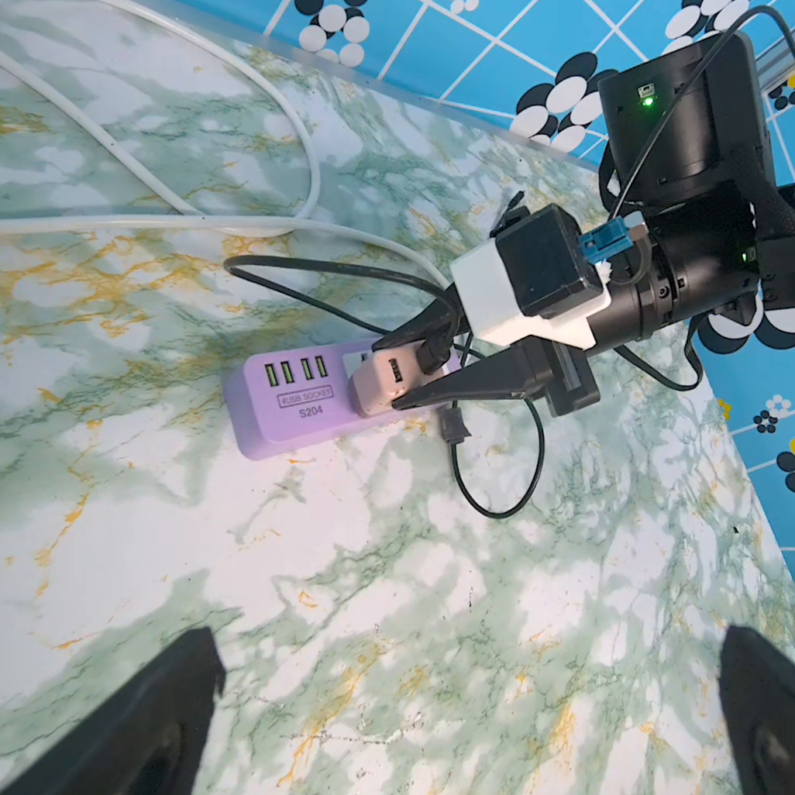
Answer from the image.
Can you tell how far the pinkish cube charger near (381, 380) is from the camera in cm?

27.9

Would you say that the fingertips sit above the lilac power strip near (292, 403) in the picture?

no

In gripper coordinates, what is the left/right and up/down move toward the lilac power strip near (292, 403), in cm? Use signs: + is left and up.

(9.3, -6.3)

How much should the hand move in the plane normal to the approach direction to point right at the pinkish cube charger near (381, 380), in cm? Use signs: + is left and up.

(4.1, -4.5)

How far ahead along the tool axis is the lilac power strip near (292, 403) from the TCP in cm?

18.9

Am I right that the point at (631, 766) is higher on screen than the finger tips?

no

